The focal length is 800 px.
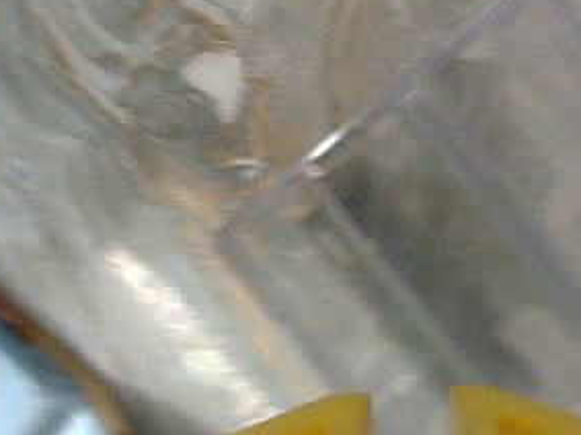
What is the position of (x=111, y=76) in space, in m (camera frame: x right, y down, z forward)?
(-0.053, -0.043, 0.248)

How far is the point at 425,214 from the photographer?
0.23m

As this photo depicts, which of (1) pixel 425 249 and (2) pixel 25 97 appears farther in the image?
(2) pixel 25 97

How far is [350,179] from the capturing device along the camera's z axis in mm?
234

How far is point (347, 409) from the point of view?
8.7 cm

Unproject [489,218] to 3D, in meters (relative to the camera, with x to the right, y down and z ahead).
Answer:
(0.057, 0.000, 0.224)

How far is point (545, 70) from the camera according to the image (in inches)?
8.31

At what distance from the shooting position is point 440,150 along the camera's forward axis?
0.22 meters

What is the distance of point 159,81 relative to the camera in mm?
244

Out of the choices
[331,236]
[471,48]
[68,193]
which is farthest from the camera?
[68,193]

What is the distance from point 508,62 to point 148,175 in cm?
11.3

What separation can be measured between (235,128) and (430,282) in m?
0.07

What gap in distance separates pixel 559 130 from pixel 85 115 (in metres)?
0.14

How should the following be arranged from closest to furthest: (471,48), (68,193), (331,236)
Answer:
1. (471,48)
2. (331,236)
3. (68,193)

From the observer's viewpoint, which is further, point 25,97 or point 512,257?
point 25,97

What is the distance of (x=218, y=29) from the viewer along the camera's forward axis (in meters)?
0.23

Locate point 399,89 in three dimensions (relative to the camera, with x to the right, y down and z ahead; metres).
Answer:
(0.031, -0.036, 0.224)

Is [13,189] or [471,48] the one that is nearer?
[471,48]

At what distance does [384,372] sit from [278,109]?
8.4cm

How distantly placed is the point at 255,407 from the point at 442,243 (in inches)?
3.11

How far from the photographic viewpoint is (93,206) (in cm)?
26.0

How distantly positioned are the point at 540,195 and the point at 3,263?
17.1 centimetres

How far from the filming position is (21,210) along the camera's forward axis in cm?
26.7
